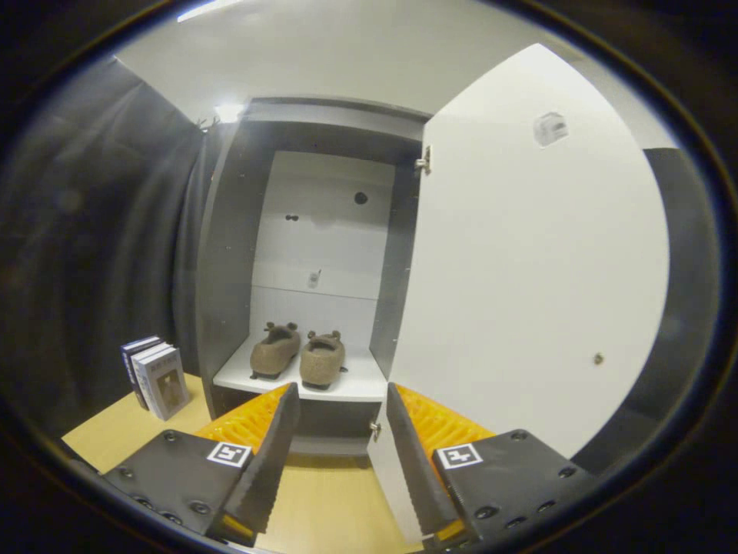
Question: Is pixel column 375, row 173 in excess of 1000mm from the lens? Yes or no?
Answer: no

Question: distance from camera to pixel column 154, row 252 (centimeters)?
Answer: 65.3cm or so.

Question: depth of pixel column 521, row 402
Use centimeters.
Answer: It's about 15.4cm away.

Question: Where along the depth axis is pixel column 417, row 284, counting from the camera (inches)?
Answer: I'd say 14.8in.

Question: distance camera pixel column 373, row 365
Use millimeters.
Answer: Its depth is about 546mm.

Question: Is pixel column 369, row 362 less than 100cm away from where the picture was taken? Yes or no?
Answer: yes

